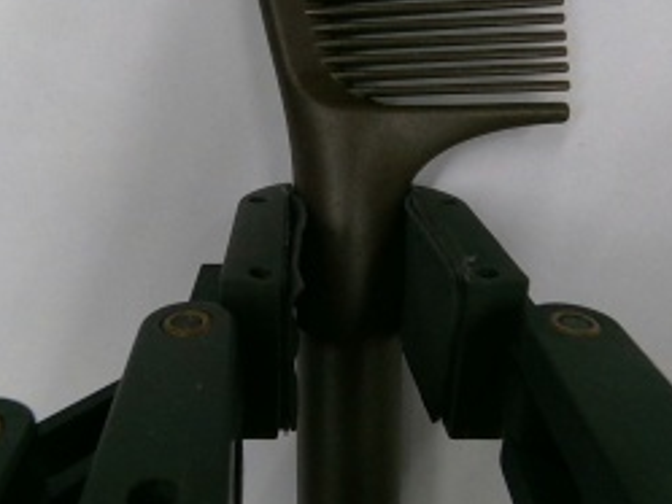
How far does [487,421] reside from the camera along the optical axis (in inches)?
3.21

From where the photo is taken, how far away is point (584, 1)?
0.305ft

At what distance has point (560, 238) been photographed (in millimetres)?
104

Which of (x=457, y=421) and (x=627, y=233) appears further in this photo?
(x=627, y=233)

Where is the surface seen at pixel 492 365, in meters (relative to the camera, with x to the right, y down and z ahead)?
(0.020, 0.015, 0.078)

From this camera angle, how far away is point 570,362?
0.066 m

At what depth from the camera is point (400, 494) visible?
0.117 m

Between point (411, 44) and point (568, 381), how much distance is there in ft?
0.174

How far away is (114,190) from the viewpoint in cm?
11.4

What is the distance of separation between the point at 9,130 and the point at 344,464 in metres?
0.092

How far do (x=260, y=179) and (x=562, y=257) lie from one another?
56mm

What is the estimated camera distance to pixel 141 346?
0.220 ft

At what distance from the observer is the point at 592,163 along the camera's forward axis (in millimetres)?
100

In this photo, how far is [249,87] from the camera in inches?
4.18

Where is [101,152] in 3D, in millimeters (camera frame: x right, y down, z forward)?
(-46, -20, 113)

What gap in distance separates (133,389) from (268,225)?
3.3 centimetres

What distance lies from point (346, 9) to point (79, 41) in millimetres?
56

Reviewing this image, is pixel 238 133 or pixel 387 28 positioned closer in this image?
pixel 387 28

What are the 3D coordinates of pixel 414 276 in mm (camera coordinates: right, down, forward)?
(12, 4, 89)

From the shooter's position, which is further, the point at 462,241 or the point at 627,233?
the point at 627,233

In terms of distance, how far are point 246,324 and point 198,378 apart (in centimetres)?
1.5
